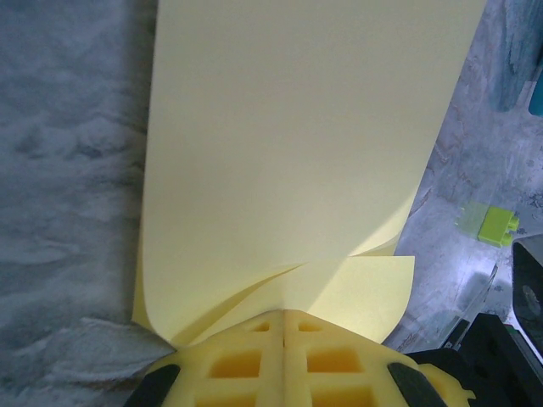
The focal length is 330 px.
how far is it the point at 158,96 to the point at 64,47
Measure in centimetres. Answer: distance from the point at 158,96 to the point at 64,47 is roughly 1.3 centimetres
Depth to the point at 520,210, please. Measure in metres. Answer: The distance from the camera to the point at 520,210 is 0.579 metres.
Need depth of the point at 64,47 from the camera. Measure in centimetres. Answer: The camera sees the point at 64,47 at a depth of 3.9 centimetres.
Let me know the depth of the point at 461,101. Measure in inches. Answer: The point at 461,101 appears at a camera distance of 6.0 inches.
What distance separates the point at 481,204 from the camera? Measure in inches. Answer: The range from the camera to the point at 481,204 is 10.8 inches.
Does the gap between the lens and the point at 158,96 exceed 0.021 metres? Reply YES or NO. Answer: YES
